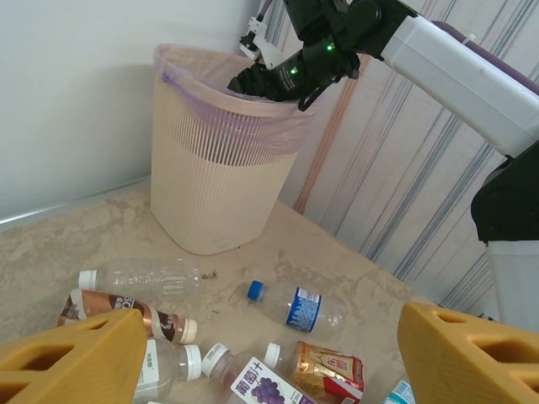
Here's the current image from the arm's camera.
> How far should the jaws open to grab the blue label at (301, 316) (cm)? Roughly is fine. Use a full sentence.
From the image, the width of the blue label at (301, 316) is estimated at 4 cm.
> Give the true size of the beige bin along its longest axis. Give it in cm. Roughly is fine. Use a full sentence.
The estimated length of the beige bin is 38 cm.
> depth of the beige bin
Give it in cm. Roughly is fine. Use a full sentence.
The distance between the camera and the beige bin comes out to 46 cm.
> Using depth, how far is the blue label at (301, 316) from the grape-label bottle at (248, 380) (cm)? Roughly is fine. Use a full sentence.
The direct distance between the blue label at (301, 316) and the grape-label bottle at (248, 380) works out to 14 cm.
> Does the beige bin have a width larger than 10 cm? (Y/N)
Y.
